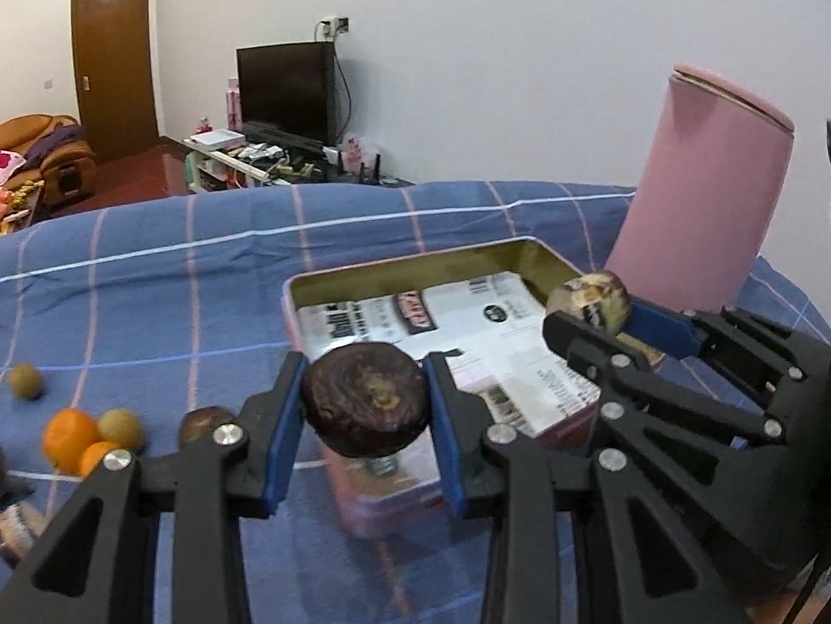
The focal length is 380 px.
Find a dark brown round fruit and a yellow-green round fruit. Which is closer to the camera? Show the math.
Dark brown round fruit: at (365, 400), depth ≈ 9.8 cm
Yellow-green round fruit: at (121, 428), depth ≈ 15.9 cm
Depths: 9.8 < 15.9
Answer: dark brown round fruit
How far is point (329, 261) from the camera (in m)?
0.287
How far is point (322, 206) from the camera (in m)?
0.301
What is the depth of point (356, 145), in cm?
149.0
